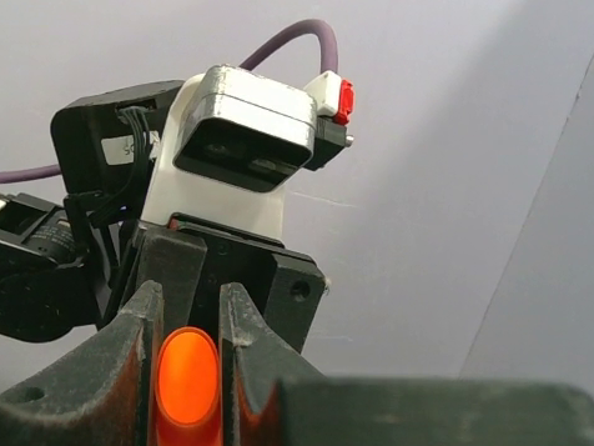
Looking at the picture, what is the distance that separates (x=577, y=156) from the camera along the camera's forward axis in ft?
2.562

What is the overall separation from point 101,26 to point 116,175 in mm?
380

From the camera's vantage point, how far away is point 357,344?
2.842 ft

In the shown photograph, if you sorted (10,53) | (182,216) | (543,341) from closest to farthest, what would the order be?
(182,216) < (10,53) < (543,341)

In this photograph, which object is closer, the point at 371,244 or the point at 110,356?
the point at 110,356

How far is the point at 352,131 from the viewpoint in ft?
2.314

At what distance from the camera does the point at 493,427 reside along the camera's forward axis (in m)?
0.034

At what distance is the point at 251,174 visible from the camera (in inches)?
7.70

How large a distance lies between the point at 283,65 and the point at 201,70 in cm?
9.7

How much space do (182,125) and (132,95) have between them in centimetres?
6.3

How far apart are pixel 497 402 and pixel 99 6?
608 millimetres

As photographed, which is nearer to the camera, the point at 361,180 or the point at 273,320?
the point at 273,320

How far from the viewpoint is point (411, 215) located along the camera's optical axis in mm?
792

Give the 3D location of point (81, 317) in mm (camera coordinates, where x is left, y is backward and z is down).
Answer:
(111, -266, 49)

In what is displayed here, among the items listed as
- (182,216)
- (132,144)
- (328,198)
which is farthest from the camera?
(328,198)

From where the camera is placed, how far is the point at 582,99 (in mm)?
786

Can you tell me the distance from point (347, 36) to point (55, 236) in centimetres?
48.3

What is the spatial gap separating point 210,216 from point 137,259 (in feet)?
0.111

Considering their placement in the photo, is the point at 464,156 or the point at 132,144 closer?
the point at 132,144

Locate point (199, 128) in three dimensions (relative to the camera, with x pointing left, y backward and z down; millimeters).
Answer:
(33, -178, -32)

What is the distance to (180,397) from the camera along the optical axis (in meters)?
0.105

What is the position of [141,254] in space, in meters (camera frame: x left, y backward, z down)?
(0.052, -0.175, 0.010)

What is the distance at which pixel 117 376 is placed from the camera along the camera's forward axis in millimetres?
79
